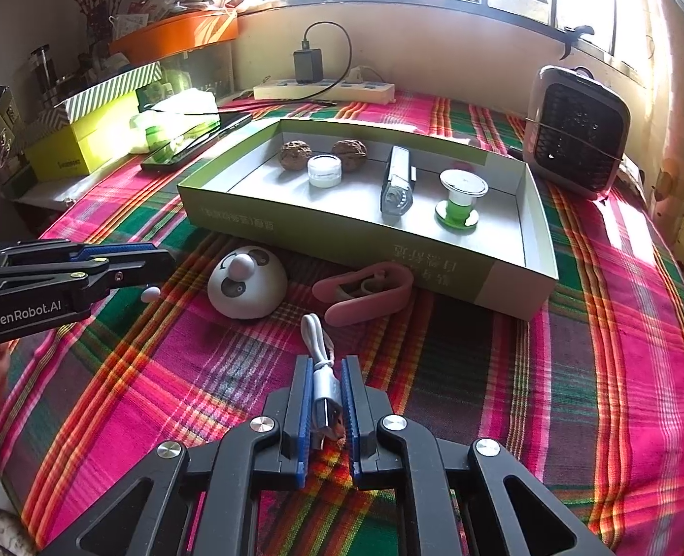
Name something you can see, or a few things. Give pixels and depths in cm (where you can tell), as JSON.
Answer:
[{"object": "small white jar", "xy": [324, 171], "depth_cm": 22.8}, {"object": "coiled white USB cable", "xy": [322, 367]}, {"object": "pink clip", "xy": [365, 291], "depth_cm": 15.2}, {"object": "green-and-white tray", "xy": [325, 231], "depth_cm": 16.2}, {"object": "green-and-white spool", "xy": [461, 199], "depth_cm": 19.1}, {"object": "small fan heater", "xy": [577, 130]}]

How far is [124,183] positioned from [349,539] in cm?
39.6

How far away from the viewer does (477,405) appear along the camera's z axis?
12.1 centimetres

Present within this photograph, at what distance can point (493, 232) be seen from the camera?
0.201 metres

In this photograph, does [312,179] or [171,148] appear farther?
[171,148]

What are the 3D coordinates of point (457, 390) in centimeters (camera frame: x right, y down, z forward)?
(5.4, 5.1, 12.7)

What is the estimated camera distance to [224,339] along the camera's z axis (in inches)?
5.74

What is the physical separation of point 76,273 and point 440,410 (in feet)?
0.557

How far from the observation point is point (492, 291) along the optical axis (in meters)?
0.146

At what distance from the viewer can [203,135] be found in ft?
1.219

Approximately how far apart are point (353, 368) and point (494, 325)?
0.093 m

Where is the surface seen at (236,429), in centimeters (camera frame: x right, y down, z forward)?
(-2.8, 4.1, 7.2)

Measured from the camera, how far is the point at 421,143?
24.3 cm

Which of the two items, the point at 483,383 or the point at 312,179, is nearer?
the point at 483,383

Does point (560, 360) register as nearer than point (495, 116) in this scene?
Yes

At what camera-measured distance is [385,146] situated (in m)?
0.257

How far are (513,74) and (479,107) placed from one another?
0.106m

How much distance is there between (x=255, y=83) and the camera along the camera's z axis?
58.3 centimetres
